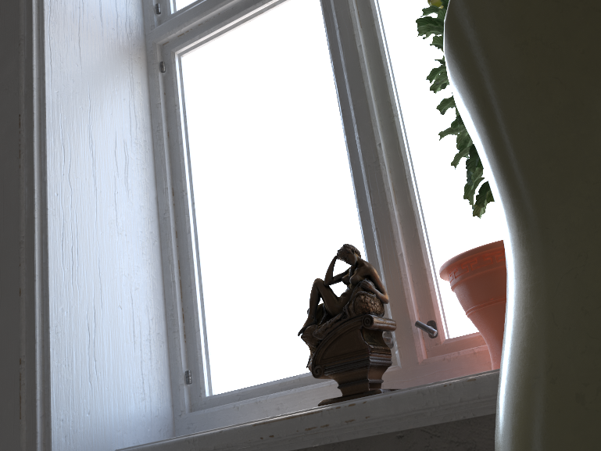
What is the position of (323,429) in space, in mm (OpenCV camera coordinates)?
(46, 390, 1332)

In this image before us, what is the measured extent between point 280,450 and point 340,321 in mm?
285

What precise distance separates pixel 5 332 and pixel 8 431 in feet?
0.72

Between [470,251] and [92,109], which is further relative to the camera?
[92,109]

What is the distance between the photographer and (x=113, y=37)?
2.04 meters

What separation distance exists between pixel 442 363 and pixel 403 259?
25cm

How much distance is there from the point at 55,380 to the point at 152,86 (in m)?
0.95

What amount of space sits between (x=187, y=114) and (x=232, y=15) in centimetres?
32

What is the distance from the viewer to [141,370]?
5.77ft

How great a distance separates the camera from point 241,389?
1.74m

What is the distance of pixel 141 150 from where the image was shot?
6.56 feet

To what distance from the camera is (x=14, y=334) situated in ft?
5.22

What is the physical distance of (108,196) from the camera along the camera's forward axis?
1.84m

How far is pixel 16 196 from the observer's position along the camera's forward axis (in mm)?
1694

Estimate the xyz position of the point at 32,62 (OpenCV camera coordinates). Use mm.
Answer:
(-676, -411, 1781)

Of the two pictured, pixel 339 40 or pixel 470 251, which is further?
pixel 339 40

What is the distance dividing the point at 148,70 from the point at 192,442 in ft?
3.79

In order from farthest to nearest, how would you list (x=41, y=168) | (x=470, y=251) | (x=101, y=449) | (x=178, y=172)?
1. (x=178, y=172)
2. (x=41, y=168)
3. (x=101, y=449)
4. (x=470, y=251)

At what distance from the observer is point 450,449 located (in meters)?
1.24

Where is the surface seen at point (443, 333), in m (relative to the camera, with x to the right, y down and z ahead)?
(0.31, 0.23, 1.48)

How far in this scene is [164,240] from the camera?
1951mm

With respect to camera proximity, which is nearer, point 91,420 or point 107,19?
point 91,420

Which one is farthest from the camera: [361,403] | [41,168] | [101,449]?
[41,168]
